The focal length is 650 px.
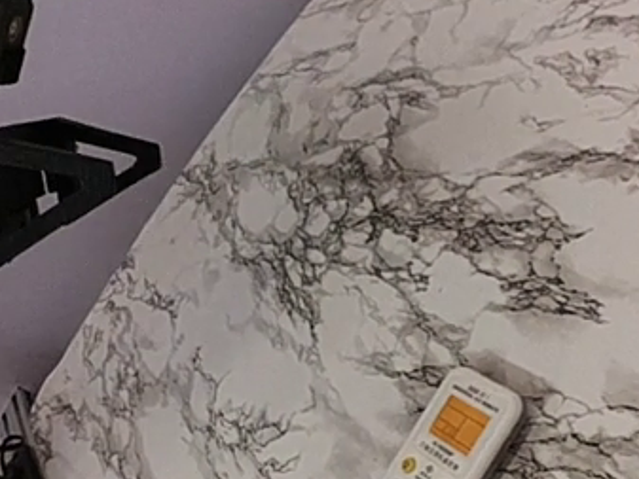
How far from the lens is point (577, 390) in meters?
0.297

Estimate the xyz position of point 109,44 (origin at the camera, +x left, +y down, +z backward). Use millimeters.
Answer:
(255, -231, -734)

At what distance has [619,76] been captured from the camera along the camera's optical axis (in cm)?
38.1

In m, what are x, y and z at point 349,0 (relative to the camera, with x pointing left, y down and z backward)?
(-0.030, -0.267, -0.699)

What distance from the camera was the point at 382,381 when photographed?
38.6 centimetres

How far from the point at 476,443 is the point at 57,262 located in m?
0.611

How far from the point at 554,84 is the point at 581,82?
20 mm

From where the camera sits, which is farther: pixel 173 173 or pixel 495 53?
pixel 173 173

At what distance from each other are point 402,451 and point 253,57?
0.630 metres

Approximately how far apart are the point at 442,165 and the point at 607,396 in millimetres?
216

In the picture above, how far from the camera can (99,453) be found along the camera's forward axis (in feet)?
1.848

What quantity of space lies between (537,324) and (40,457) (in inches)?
22.06

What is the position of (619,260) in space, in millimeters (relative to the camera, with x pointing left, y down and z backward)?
(-157, 11, -318)

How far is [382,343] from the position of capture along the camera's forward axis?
0.402 metres

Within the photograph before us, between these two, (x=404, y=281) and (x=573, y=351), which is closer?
(x=573, y=351)

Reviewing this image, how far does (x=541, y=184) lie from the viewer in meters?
0.381

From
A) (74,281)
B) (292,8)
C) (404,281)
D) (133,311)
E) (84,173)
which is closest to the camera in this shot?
(84,173)

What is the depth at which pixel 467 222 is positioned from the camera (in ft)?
1.333

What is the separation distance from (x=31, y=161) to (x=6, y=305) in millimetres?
535

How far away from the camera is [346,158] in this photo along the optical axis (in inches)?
21.04

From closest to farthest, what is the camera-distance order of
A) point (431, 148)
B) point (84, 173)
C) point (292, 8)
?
point (84, 173)
point (431, 148)
point (292, 8)

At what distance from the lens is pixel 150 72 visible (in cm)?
76.8

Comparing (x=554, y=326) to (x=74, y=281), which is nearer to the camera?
(x=554, y=326)
